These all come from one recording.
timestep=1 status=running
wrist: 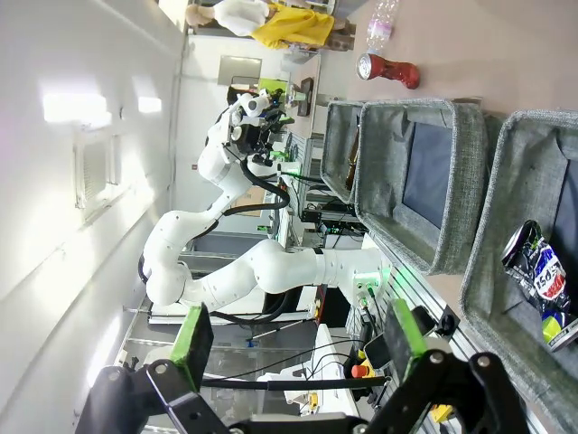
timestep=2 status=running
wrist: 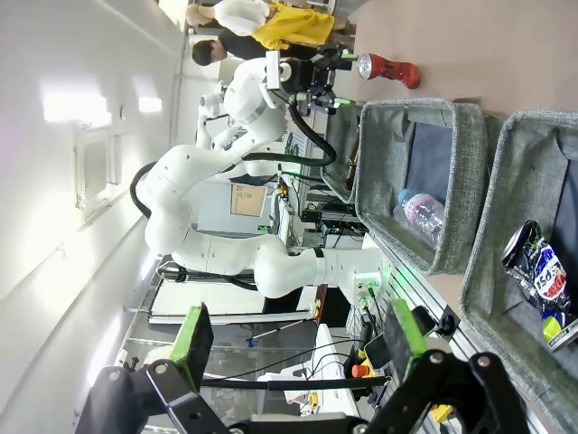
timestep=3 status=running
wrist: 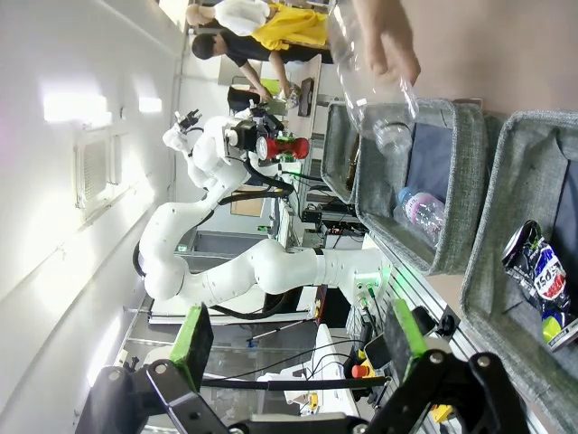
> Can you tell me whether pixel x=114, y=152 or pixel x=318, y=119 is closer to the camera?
Pixel x=318, y=119
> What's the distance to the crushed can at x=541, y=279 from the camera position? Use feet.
0.8 feet
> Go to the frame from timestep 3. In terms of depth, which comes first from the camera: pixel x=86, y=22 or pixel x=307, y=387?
Pixel x=307, y=387
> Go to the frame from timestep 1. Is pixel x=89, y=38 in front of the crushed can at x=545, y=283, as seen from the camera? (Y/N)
N
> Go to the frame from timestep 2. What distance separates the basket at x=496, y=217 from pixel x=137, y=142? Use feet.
13.8 feet
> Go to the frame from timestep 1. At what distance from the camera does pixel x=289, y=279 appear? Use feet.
3.2 feet
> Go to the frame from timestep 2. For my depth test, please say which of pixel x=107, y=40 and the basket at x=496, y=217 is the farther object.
Pixel x=107, y=40
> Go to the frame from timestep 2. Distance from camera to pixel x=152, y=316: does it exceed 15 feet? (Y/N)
N
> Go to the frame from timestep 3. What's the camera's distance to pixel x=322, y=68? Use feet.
7.1 feet
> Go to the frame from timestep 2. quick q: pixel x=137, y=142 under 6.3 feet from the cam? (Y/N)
N
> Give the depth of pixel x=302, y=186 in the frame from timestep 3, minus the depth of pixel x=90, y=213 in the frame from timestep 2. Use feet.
-1.2 feet
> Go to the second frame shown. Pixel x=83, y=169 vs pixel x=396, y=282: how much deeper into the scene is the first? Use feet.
5.2 feet
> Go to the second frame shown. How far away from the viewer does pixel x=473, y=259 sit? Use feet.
1.0 feet
